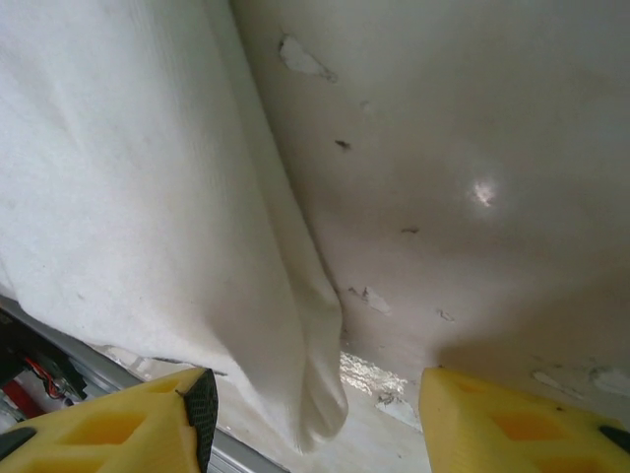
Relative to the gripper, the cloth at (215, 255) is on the left.
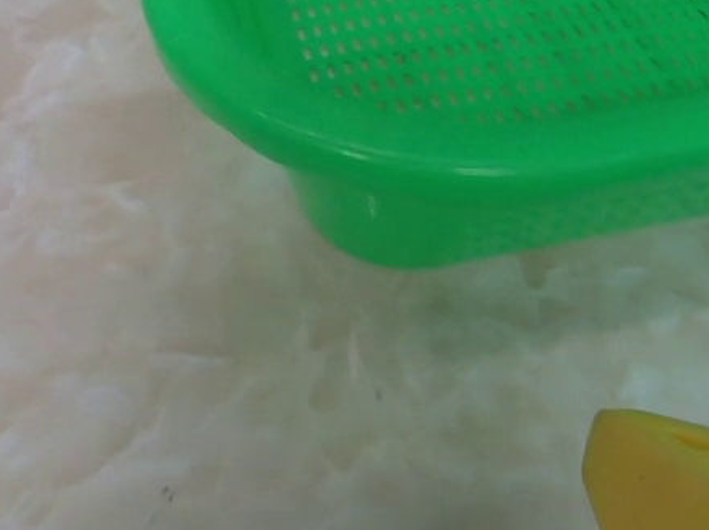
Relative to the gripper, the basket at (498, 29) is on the right.
